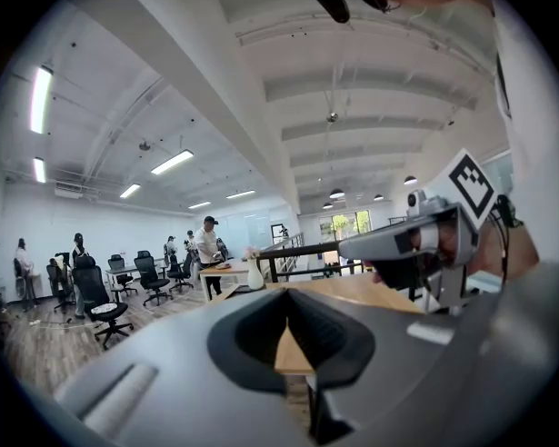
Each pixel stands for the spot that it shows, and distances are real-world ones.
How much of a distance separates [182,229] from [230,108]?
6.46 meters

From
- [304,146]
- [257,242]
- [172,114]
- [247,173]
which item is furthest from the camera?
[257,242]

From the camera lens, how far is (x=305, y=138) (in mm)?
3559

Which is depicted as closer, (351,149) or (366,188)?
(351,149)

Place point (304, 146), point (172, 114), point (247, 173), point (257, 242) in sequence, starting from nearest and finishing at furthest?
point (172, 114) → point (304, 146) → point (247, 173) → point (257, 242)

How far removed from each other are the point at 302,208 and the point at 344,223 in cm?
197.4

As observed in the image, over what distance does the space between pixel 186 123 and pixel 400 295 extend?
12.945 feet

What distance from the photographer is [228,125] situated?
103.1 centimetres

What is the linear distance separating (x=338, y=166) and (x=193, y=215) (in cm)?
691.6

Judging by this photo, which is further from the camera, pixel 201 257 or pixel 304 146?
pixel 304 146

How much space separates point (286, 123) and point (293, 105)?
22.22 inches

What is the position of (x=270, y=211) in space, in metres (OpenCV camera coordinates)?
(-0.403, -0.544, 6.028)

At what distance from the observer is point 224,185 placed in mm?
5702

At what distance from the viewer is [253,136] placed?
133.1cm

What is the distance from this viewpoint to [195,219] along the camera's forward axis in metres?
6.30

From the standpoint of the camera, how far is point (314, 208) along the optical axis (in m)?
5.95

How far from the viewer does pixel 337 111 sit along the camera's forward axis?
98.09 inches

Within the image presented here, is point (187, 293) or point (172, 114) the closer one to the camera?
point (172, 114)

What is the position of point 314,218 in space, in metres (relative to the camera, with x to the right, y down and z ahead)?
(1.551, -0.217, 5.871)

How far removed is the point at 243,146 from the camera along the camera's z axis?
54.35 inches

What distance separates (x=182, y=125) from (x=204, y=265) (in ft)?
9.52

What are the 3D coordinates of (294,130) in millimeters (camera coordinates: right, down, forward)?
(403, -2499, 3224)

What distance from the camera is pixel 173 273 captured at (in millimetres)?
3018
